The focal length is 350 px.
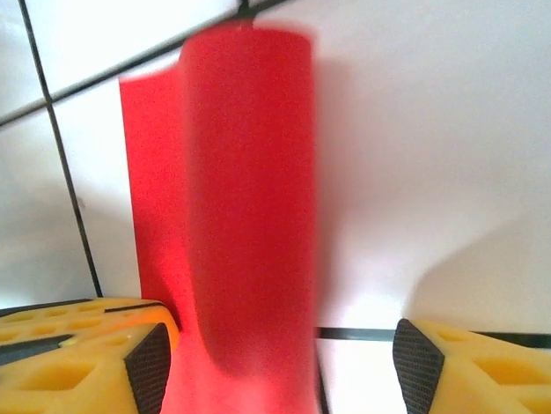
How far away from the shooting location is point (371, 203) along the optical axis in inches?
3.79

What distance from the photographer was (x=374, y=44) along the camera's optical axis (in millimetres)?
89

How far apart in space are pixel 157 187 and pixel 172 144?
0.057 ft

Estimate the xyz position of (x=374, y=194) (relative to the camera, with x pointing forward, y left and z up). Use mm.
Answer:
(95, -27, 3)

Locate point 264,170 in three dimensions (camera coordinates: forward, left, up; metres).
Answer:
(0.086, 0.003, 0.009)

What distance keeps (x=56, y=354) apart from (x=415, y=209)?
9.1 centimetres

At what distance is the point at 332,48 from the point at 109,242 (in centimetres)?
11.5

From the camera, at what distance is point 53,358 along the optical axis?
2.77 inches

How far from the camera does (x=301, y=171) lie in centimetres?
8.9

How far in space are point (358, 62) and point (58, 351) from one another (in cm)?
9.8

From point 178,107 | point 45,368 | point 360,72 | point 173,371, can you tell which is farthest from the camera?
point 173,371

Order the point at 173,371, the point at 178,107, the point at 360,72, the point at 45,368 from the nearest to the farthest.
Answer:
1. the point at 45,368
2. the point at 360,72
3. the point at 178,107
4. the point at 173,371

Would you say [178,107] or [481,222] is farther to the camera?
[178,107]

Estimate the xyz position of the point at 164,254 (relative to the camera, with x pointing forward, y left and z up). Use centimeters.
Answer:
(13.3, 4.3, -1.8)

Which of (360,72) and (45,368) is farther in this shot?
(360,72)

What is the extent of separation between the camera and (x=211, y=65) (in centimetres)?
8.5

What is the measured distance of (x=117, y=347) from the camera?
7.5cm

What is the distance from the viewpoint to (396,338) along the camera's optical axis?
0.09 meters

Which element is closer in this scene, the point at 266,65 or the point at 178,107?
the point at 266,65

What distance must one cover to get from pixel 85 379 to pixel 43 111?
0.13 m

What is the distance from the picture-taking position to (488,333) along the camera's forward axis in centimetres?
8.9

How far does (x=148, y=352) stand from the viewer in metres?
0.08
